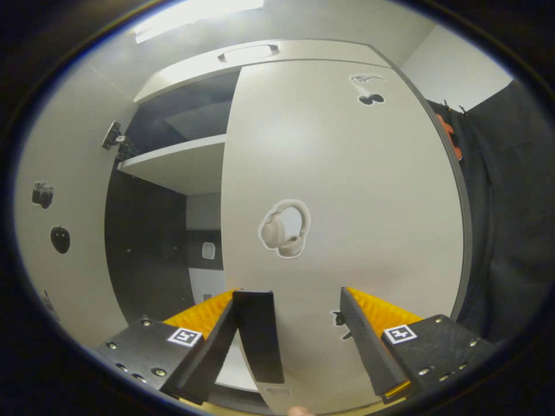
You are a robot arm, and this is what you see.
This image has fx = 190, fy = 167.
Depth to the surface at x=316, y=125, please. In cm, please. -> 16.1 centimeters
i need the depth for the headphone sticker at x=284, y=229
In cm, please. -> 14.6 centimeters
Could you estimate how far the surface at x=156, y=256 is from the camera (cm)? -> 32.8 centimeters
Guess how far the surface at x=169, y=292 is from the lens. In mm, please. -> 335 millimeters
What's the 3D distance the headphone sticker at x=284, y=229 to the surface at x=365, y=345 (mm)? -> 112 millimeters
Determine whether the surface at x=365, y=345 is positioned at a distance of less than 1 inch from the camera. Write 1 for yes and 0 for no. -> 0
